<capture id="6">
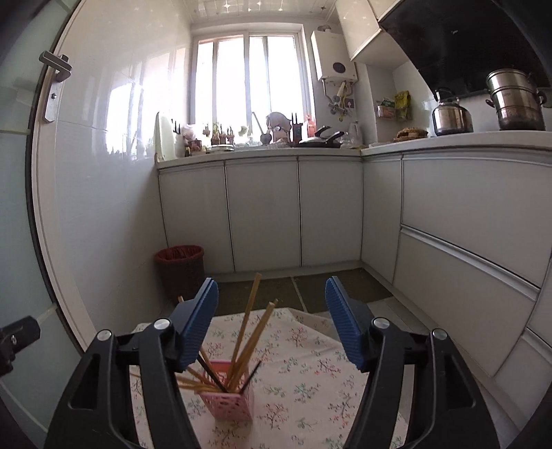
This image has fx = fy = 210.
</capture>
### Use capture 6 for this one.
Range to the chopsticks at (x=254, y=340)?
About 0.275 m.

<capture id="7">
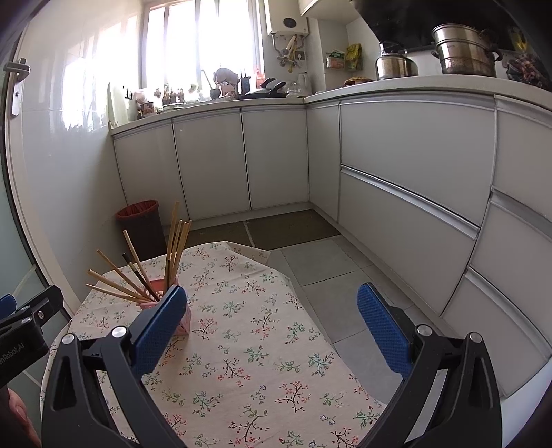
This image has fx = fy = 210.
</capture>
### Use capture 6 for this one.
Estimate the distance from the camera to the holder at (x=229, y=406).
About 0.230 m.

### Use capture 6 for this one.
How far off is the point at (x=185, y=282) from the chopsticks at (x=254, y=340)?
About 0.783 m.

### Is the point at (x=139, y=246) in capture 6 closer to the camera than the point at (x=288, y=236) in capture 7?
Yes.

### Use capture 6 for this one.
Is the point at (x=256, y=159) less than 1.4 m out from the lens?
Yes.

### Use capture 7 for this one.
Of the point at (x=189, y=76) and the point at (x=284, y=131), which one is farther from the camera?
The point at (x=189, y=76).

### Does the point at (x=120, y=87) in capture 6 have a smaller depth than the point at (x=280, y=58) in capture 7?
Yes.

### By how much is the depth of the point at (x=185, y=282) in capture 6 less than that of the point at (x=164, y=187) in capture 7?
0.201 m.

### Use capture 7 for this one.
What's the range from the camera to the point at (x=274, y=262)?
About 0.993 m.

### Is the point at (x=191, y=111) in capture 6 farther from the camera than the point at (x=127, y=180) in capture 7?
Yes.

